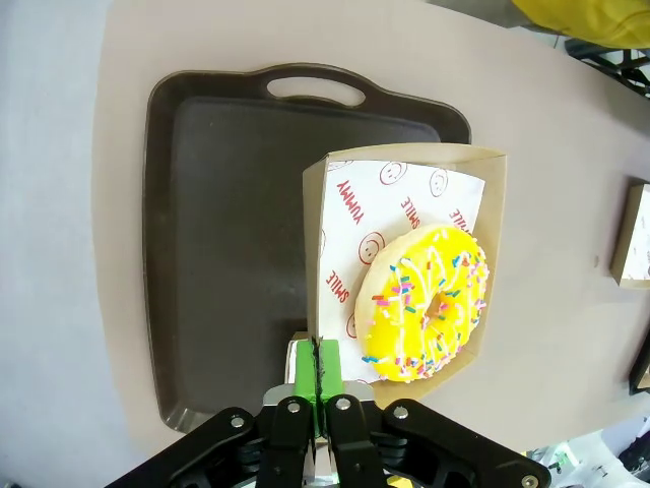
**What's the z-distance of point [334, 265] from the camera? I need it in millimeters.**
about 152 millimeters

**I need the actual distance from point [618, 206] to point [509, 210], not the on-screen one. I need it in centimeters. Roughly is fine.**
about 19 centimeters

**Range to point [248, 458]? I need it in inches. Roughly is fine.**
about 4 inches

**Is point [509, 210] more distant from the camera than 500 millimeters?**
nope

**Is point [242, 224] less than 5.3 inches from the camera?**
nope

